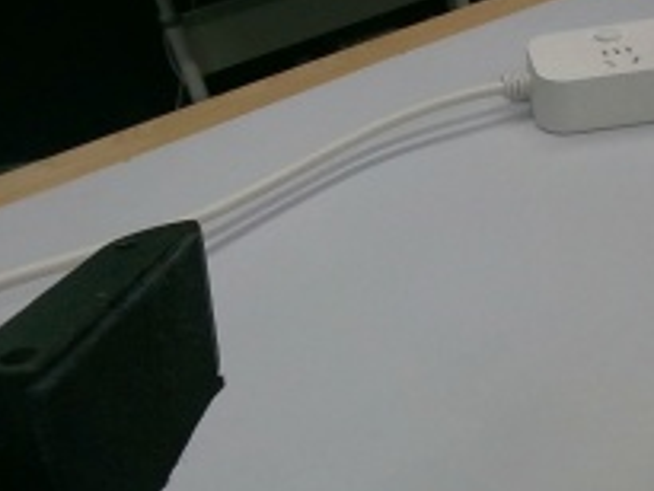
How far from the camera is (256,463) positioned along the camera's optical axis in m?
0.232

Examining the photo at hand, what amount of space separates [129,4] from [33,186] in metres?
1.506

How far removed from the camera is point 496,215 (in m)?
0.316

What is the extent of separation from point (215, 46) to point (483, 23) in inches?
52.87

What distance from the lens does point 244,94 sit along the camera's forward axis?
525mm

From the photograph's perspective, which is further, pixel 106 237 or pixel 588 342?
pixel 106 237

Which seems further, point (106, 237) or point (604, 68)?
point (106, 237)

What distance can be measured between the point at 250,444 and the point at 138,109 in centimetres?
182.4

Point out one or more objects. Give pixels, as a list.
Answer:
- white cord [291, 173]

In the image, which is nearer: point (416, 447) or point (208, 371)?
point (208, 371)

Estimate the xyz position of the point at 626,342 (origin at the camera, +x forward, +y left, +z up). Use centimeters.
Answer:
(23.1, -10.6, -3.4)

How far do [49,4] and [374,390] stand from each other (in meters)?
1.804

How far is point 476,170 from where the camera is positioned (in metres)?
0.353

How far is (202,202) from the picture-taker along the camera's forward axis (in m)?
0.392

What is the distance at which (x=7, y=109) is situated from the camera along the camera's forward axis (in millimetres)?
1858

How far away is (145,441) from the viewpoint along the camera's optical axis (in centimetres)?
8.5

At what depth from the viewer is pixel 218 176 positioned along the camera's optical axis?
41.4 centimetres

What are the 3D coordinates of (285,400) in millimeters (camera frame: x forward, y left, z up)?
(253, 14, -56)
